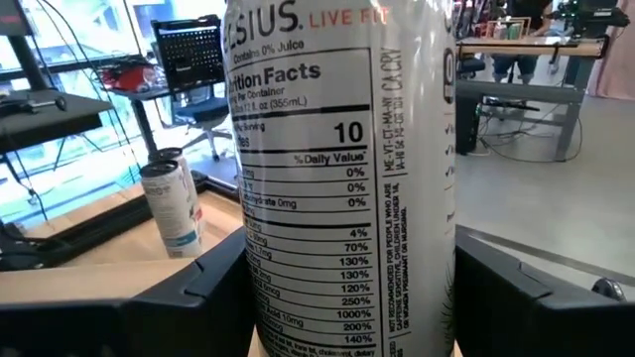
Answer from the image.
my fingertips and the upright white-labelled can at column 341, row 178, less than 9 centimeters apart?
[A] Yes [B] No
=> [A] Yes
